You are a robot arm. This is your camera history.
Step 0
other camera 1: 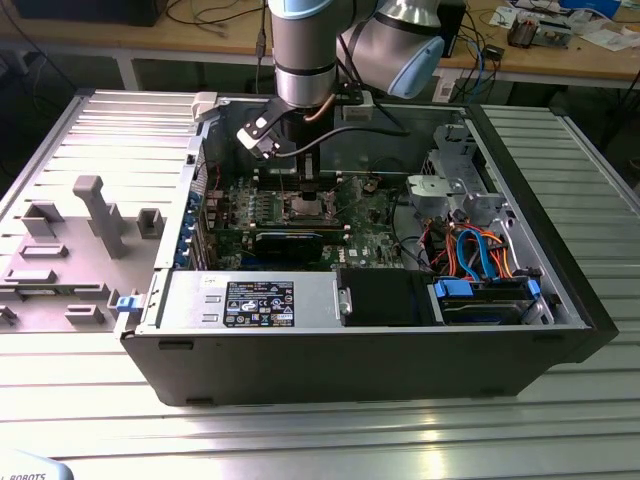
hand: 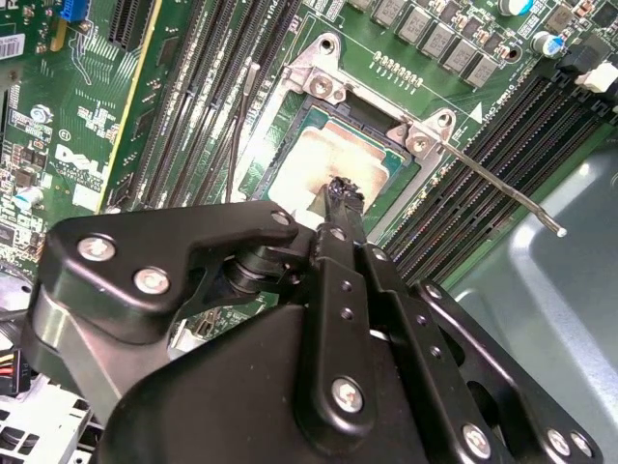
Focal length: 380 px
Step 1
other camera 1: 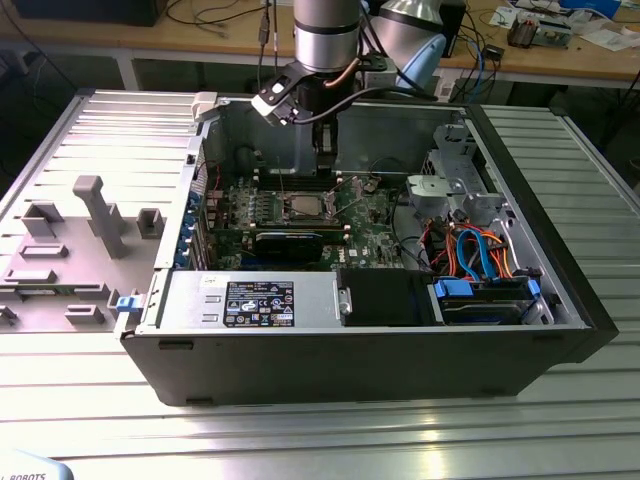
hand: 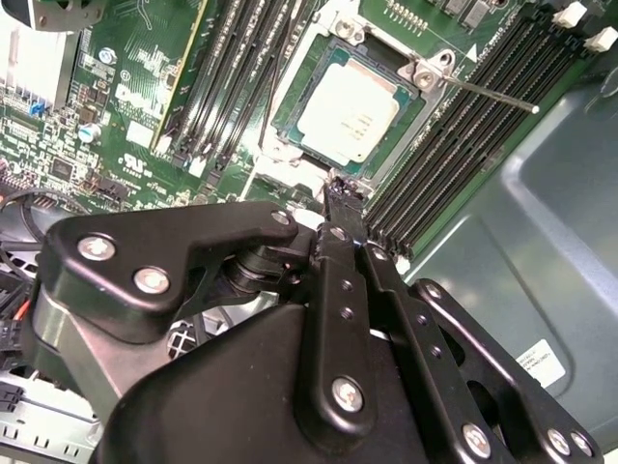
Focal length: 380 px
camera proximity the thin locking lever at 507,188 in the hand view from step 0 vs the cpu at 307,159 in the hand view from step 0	The thin locking lever.
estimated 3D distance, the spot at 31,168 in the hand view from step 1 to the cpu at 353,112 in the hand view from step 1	8 inches.
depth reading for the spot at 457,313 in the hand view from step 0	5 inches.
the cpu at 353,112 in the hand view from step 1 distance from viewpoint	8 inches.
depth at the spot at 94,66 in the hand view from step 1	8 inches.
